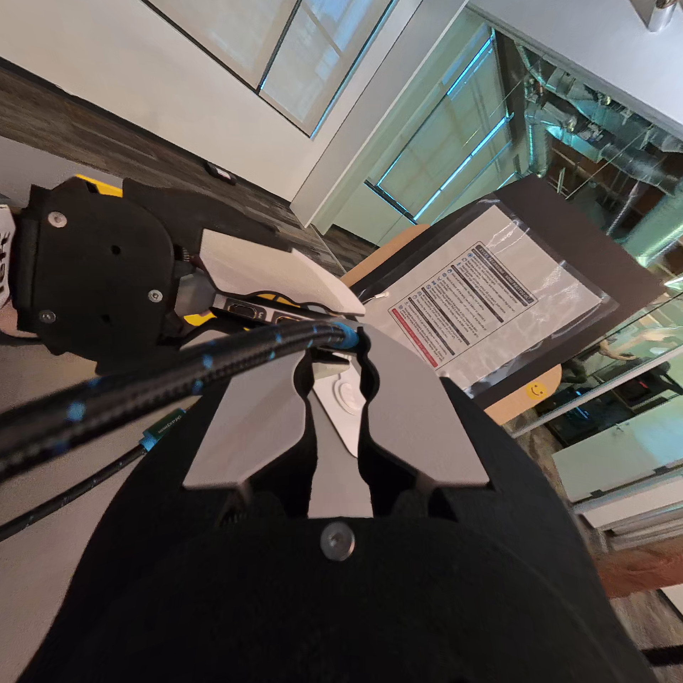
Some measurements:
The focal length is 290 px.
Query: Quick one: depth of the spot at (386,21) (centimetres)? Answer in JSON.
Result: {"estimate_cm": 256.3}
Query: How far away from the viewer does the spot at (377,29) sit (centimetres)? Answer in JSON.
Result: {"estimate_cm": 258.7}
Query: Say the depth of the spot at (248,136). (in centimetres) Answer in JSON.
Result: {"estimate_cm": 273.0}
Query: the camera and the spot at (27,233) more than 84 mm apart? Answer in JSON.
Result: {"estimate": true}
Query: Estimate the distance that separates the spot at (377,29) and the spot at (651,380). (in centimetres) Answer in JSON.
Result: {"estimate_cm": 590.0}
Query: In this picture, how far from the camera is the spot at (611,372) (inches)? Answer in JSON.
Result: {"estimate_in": 163.3}
